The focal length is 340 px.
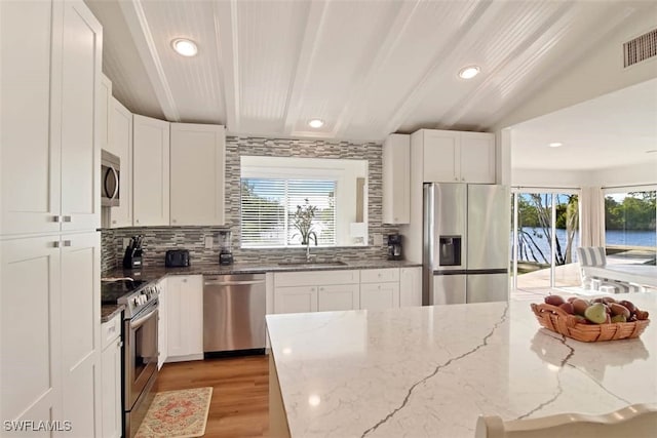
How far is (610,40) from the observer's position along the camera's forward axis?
8.63 ft

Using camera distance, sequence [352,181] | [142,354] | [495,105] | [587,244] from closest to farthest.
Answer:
[142,354]
[495,105]
[352,181]
[587,244]

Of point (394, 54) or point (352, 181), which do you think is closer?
point (394, 54)

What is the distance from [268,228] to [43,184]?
12.5 feet

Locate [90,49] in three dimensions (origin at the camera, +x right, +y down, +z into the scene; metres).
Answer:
(-1.15, -0.82, 1.66)

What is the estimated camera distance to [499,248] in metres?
3.85

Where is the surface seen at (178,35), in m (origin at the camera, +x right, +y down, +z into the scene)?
(-1.06, -1.29, 2.42)

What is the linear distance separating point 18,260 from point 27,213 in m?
0.16

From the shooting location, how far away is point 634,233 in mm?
6281

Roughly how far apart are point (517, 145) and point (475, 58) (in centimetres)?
213

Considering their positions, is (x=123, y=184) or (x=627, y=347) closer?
(x=627, y=347)

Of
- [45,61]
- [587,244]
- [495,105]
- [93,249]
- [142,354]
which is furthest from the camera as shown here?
[587,244]

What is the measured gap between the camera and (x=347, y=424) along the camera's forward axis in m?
0.86

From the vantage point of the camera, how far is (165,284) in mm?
3271

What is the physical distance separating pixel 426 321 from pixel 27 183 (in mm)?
1744

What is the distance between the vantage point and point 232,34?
242 cm

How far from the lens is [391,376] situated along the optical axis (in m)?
1.12

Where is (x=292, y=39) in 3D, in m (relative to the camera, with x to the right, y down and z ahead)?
(-0.27, -1.34, 2.58)

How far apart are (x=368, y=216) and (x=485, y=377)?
336 cm

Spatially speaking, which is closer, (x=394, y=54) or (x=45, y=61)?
(x=45, y=61)

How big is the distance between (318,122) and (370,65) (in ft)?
3.48

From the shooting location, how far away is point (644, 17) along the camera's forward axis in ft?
7.84

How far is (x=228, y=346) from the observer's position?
3484mm
